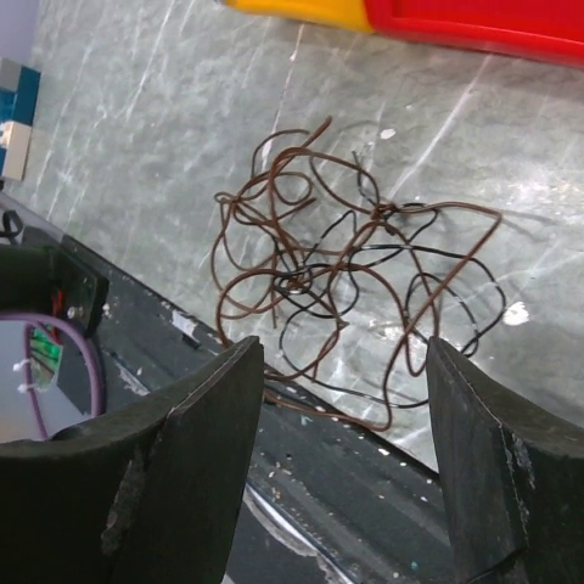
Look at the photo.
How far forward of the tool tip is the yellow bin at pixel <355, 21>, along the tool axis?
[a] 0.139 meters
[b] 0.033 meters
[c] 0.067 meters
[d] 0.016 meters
a

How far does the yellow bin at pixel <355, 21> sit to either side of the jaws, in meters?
0.002 meters right

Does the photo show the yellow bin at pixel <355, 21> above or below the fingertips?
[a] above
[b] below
a

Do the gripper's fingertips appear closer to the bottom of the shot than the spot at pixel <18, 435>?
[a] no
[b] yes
a

